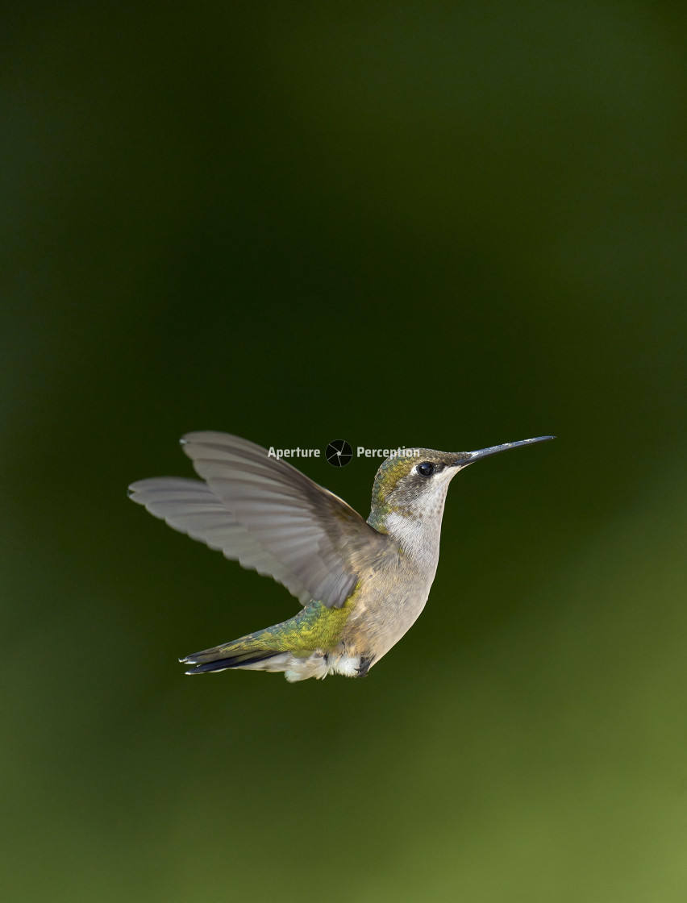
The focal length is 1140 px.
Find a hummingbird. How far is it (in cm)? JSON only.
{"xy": [314, 550], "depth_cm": 18.6}
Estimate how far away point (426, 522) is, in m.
0.197
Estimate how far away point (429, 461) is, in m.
0.195
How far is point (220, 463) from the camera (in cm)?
16.5
